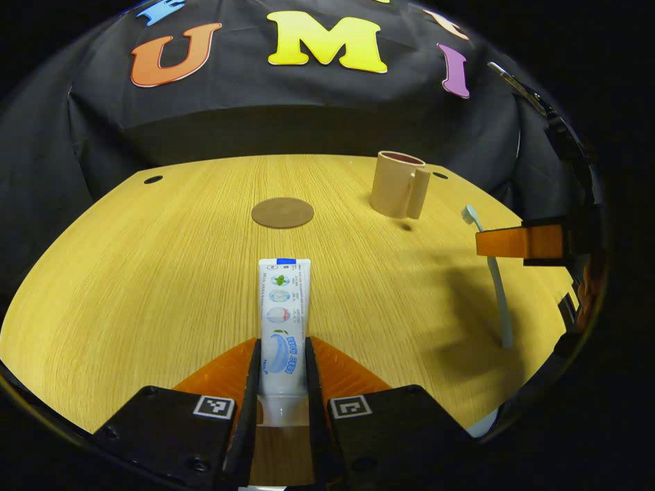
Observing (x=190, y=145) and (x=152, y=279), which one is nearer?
(x=152, y=279)

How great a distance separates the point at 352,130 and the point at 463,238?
456 millimetres

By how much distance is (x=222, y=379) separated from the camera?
7.9 centimetres

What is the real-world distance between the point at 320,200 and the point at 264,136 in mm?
341

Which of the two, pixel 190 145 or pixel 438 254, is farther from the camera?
pixel 190 145

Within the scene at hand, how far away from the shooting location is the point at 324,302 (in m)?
0.18

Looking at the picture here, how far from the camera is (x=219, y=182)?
1.217 feet

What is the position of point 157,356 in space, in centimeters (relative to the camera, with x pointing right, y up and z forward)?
(-12.5, -9.8, 10.9)

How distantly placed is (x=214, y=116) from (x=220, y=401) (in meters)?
0.64

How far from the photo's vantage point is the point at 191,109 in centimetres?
39.7

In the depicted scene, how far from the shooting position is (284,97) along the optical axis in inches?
17.77

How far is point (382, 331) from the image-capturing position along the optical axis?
0.539 feet

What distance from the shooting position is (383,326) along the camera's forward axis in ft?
0.55

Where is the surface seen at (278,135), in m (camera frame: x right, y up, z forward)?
(-0.119, 0.339, 0.516)

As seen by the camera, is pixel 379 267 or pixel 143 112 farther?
pixel 143 112

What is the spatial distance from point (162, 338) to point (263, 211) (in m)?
0.22

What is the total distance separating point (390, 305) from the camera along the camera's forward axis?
0.615 feet

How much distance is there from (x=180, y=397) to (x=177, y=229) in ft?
0.83

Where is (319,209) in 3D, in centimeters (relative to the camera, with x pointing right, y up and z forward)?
(-1.0, 5.8, 30.9)

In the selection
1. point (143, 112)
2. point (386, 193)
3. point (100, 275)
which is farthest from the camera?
point (143, 112)

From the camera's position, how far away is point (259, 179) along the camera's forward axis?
1.273 ft

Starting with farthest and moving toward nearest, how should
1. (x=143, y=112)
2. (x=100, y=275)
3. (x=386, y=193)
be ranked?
(x=143, y=112) > (x=386, y=193) > (x=100, y=275)

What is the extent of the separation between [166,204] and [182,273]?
0.20m
